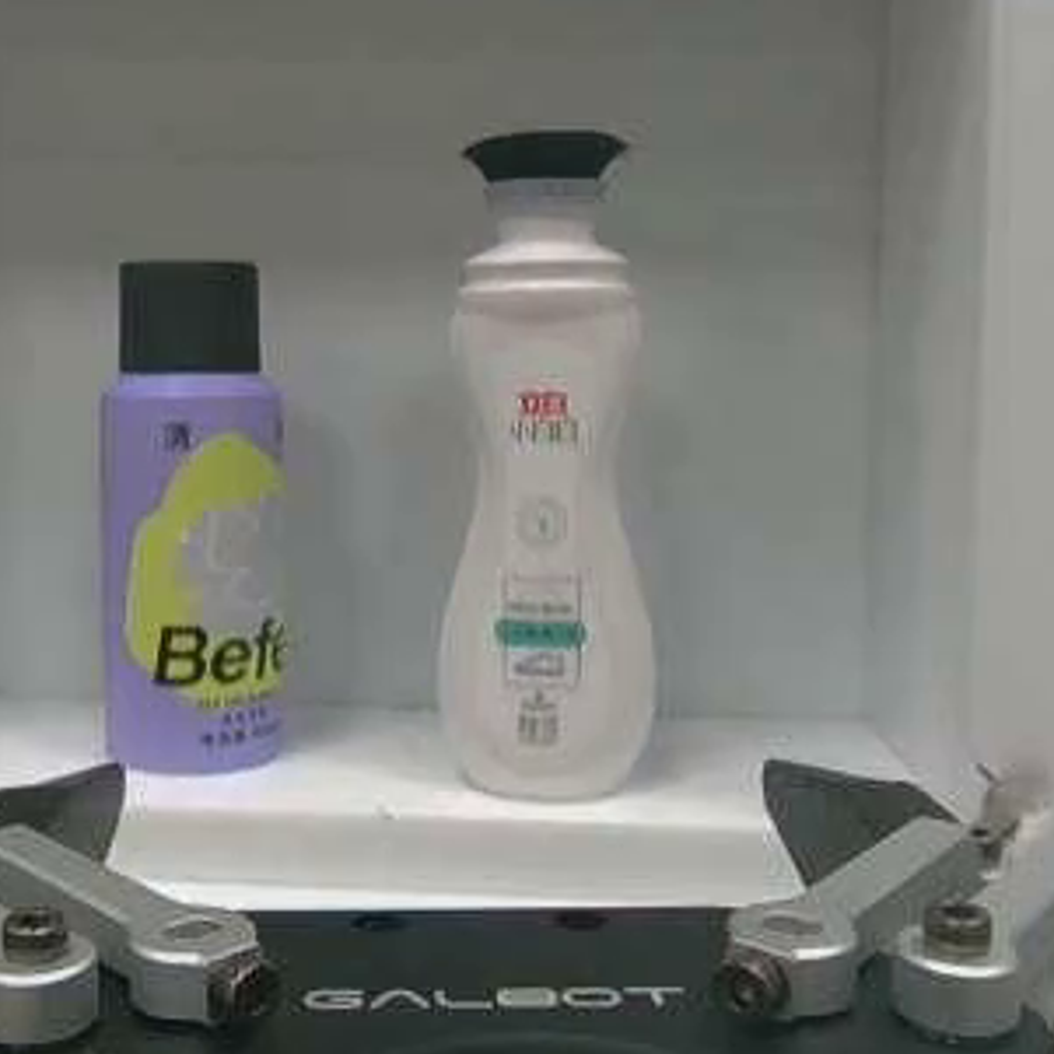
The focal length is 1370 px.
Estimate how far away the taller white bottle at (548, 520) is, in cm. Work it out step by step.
Real span ~ 14.6 cm
Edge pixels: (548, 131), (548, 800)
Apparent span = 800 - 131 = 669 px
Depth = focal length * real span / apparent span = 1370 * 14.6 / 669 = 29.9 cm
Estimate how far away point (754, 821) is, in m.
0.29
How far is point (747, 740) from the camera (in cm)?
35.7
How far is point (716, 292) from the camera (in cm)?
37.3
